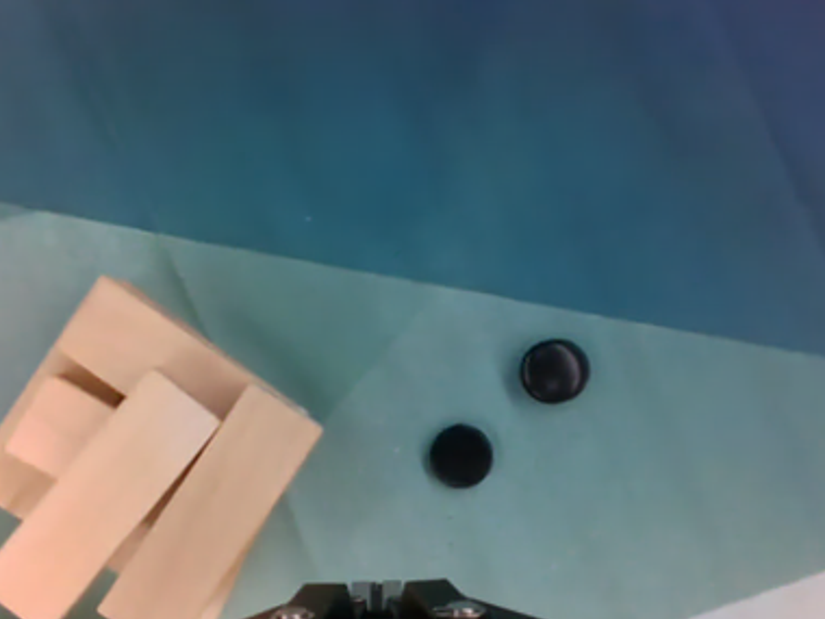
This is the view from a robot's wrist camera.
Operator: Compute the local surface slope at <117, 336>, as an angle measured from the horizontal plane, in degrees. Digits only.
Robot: 10
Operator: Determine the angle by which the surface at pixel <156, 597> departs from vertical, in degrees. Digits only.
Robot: 88
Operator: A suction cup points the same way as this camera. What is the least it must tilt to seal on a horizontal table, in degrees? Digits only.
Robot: 7
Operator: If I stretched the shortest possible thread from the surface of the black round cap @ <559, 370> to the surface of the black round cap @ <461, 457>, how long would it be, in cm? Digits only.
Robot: 2.1
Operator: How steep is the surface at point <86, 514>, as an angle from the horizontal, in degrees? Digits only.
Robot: 2
